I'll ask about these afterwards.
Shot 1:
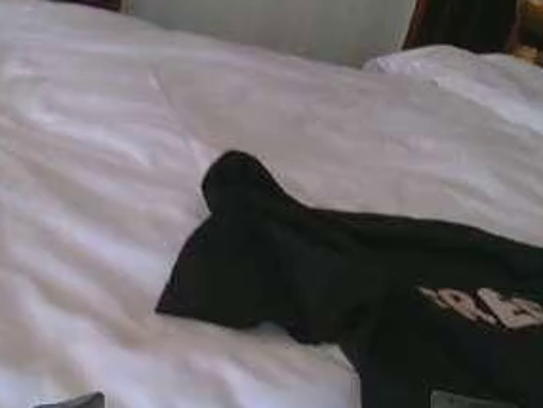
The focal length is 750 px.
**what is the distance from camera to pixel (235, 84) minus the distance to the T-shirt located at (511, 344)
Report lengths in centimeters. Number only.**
62.0

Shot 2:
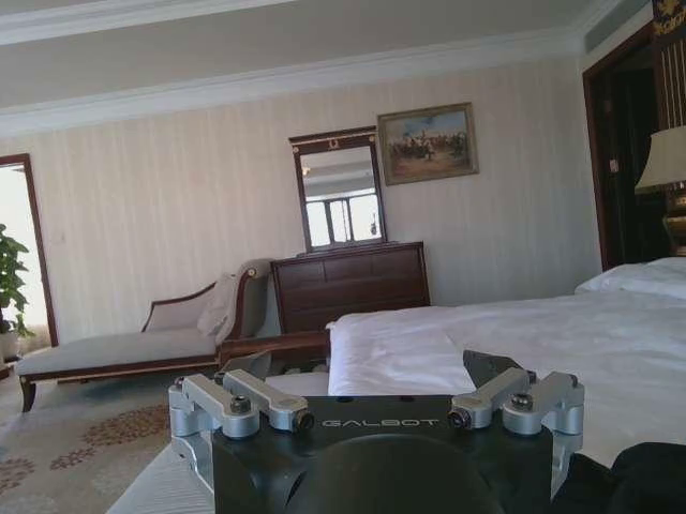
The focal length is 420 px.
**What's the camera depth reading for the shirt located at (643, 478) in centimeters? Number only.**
37.8

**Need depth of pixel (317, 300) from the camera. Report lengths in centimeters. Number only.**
321.3

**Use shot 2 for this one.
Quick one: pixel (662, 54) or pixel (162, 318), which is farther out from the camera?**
pixel (162, 318)

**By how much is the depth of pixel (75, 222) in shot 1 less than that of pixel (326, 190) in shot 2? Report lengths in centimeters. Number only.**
300.5

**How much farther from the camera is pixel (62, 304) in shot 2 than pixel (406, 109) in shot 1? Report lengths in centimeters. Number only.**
240.8

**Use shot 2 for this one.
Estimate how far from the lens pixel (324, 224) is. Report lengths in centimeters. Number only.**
364.0

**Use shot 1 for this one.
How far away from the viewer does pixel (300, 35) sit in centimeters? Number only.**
385.3

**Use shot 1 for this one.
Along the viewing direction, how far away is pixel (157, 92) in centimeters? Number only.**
103.4

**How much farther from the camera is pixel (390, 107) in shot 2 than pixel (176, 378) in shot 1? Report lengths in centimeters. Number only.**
319.7

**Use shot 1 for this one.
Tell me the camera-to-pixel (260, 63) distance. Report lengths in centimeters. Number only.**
143.6

